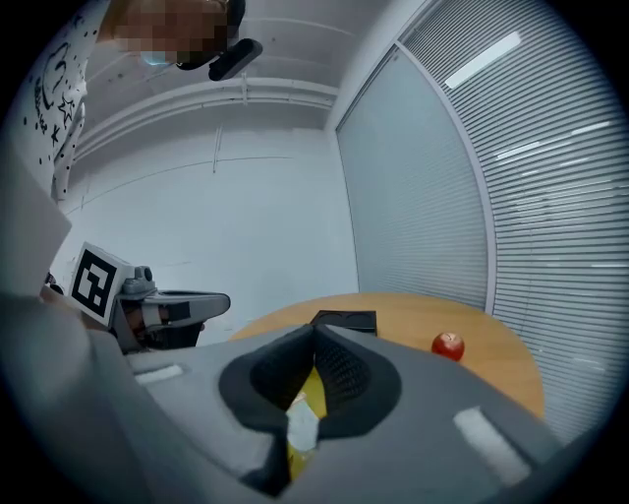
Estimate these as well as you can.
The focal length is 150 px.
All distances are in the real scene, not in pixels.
how far away is the point at (256, 197) from the point at (229, 238)
Answer: Approximately 0.52m
What is the true 3D distance from the point at (351, 283) to the point at (224, 152)?
Answer: Approximately 2.14m
Camera-to-point at (256, 197) range?
Answer: Approximately 1.49m
Give the depth of the point at (351, 283) relative to the camera.
Answer: Approximately 1.59m
For this image, determine the depth of the point at (271, 130).
Answer: Approximately 1.56m
I want to know how far the point at (224, 152) is from the camera.
Answer: Approximately 1.41m
the depth at the point at (246, 180)?
Answer: Approximately 1.47m
What's the depth of the point at (183, 185) in this frame?
Answer: Approximately 1.28m
